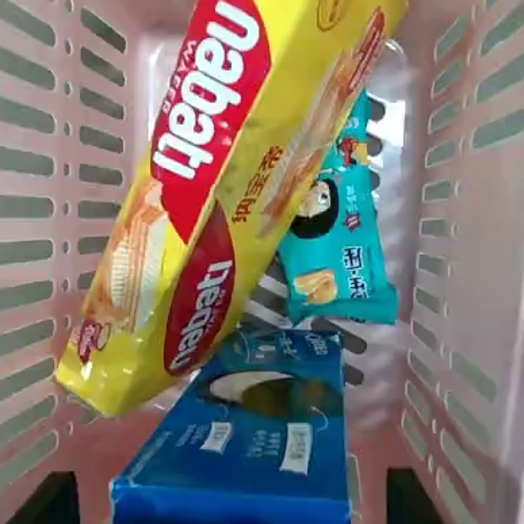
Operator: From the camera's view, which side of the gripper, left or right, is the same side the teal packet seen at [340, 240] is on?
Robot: right
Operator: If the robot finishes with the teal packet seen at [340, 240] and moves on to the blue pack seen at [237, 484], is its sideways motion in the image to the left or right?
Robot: left
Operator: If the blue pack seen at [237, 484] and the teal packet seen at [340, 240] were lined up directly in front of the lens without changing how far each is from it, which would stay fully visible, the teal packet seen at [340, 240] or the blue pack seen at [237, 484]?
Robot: the blue pack
